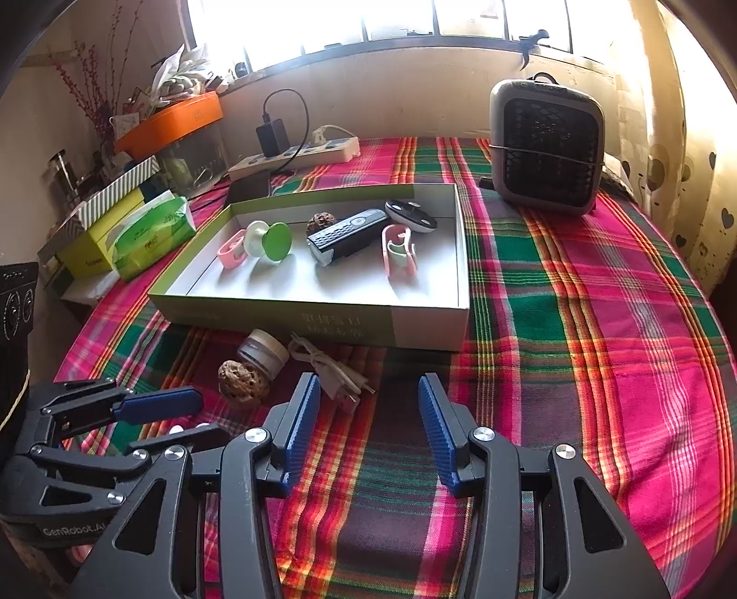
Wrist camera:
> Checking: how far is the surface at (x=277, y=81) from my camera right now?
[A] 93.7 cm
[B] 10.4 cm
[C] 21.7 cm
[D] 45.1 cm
D
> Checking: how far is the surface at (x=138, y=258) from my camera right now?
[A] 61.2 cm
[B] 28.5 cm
B
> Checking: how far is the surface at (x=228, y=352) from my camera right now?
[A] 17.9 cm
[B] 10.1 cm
A
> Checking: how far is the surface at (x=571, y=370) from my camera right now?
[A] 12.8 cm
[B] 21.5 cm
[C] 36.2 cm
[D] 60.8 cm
A
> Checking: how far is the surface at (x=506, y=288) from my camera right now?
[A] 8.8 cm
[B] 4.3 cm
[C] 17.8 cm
C
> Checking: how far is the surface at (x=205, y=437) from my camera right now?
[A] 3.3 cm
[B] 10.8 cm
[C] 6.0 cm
B
